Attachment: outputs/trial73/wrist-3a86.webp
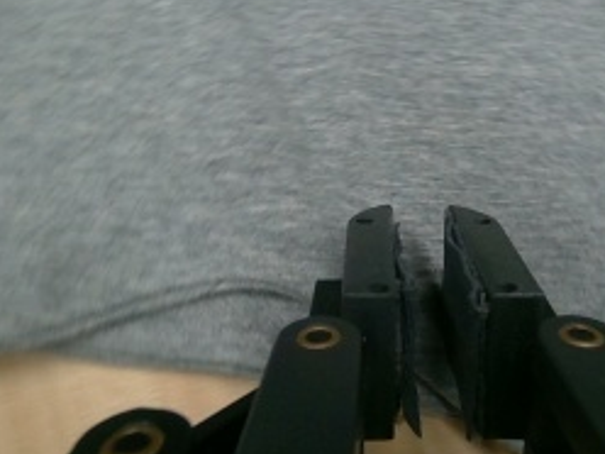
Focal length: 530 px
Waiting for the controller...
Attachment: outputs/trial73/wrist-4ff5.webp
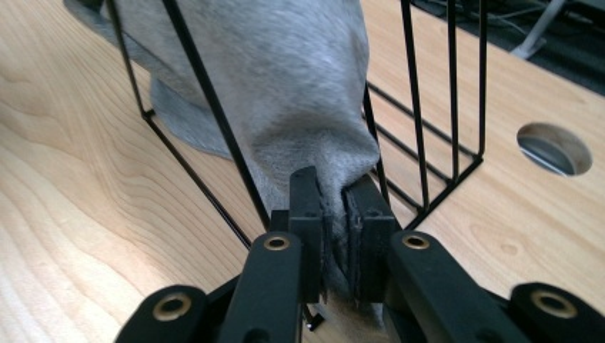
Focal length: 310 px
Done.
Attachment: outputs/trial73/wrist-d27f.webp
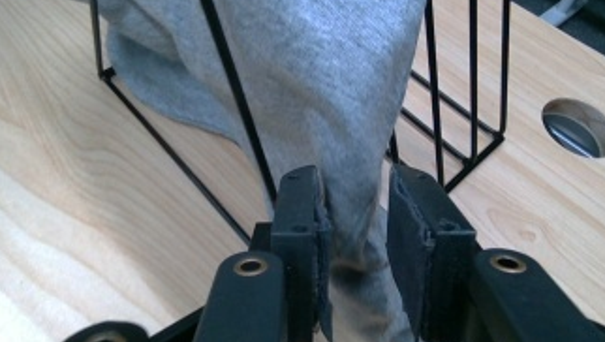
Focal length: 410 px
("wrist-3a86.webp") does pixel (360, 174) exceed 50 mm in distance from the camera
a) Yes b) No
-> a)
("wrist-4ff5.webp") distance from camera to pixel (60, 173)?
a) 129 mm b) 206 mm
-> b)
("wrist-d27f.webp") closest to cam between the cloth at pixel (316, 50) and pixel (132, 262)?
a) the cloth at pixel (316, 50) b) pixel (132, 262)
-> a)
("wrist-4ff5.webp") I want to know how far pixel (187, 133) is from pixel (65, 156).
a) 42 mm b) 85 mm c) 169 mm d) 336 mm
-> b)
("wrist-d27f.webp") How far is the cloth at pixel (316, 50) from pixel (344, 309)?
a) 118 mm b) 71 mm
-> a)
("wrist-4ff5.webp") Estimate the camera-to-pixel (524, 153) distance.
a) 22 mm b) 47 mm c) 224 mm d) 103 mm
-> c)
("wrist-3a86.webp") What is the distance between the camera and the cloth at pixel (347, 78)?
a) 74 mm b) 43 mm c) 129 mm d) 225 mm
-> c)
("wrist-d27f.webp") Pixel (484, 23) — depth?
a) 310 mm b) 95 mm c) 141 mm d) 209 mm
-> a)
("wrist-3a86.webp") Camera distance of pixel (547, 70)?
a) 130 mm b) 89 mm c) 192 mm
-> a)
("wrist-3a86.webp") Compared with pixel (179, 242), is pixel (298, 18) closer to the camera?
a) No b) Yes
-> a)
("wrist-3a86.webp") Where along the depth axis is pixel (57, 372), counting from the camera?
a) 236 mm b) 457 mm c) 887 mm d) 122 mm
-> d)
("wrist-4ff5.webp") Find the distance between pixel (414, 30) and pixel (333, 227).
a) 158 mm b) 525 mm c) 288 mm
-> c)
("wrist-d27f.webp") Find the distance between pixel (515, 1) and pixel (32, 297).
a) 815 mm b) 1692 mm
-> b)
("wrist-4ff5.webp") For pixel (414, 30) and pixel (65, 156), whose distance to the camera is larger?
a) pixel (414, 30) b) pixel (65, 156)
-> a)
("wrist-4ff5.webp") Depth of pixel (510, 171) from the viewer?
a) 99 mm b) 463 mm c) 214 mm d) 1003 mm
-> c)
